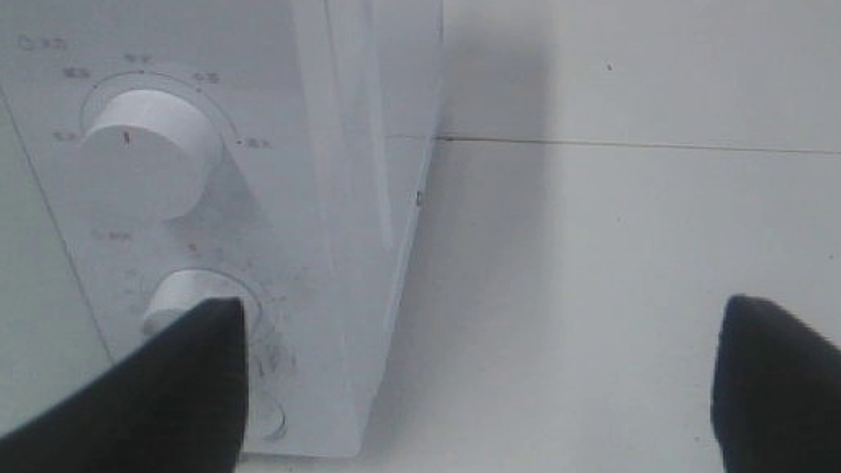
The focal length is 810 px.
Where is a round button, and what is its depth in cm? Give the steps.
Location: (151, 149)
Edges: (117, 218), (177, 96)
Size in the image = sqrt((177 - 117)^2 + (218 - 96)^2) = 136 px
Physical size ≈ 4.3 cm
Distance = focal length * physical size / size in the image = 810 * 4.3 / 136 = 25.6 cm
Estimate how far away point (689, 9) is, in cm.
71.4
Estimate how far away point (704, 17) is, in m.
0.702
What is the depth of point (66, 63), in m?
0.241
